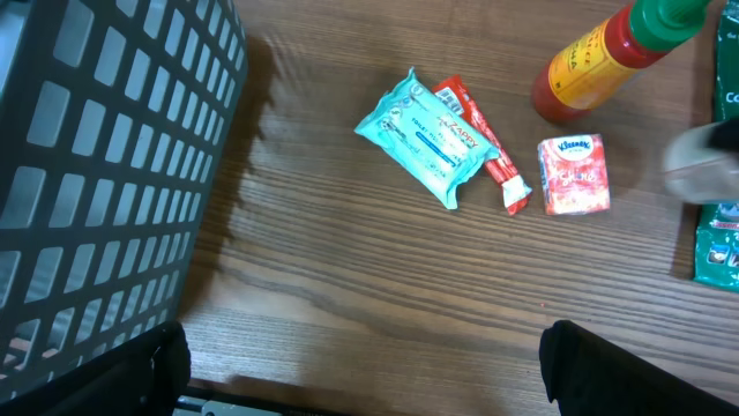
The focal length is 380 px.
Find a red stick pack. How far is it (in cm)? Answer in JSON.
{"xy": [453, 91], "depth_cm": 38.2}
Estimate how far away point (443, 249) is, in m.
0.383
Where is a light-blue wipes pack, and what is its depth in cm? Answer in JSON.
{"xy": [411, 126], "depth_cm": 35.9}
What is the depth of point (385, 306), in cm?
38.1
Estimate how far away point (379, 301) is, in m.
0.382
